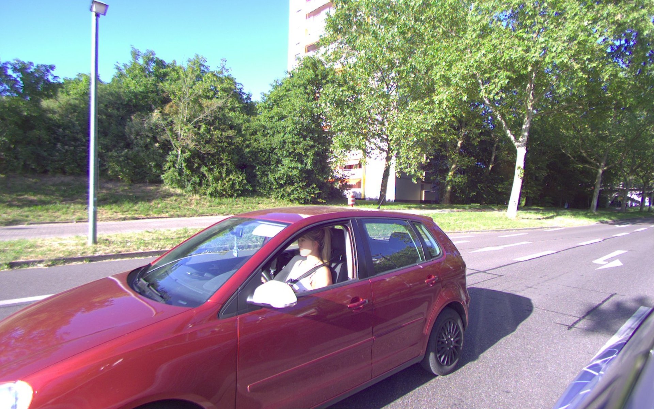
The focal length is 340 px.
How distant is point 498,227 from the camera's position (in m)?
18.2

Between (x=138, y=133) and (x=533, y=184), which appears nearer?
(x=138, y=133)

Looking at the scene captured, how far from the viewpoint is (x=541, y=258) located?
9.27 meters

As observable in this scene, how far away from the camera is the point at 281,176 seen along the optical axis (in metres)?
21.8

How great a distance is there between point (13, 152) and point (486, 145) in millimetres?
41887

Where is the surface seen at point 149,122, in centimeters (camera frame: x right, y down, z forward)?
(-1023, -445, 2000)

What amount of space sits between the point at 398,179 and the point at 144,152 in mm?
32915

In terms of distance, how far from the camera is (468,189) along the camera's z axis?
38037 millimetres

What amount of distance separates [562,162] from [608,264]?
46071mm

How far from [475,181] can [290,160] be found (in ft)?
86.0

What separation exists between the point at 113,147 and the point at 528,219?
25.3m

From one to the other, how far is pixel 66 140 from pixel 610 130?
137 feet

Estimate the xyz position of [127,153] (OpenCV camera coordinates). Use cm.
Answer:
(-1089, -256, 1892)

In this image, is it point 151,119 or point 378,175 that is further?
point 378,175

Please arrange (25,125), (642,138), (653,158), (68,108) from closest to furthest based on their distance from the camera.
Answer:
1. (25,125)
2. (68,108)
3. (642,138)
4. (653,158)

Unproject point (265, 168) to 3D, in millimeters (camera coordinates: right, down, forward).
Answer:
(-3666, -1984, 21604)

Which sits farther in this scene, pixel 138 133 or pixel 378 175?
pixel 378 175

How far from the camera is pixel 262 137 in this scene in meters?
22.5

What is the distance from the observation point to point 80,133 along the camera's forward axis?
1840cm

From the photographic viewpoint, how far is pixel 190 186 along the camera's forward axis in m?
19.0

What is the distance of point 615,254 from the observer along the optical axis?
9.92 meters

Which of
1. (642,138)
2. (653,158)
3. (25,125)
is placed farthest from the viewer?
(653,158)

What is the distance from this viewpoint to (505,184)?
40.6 m
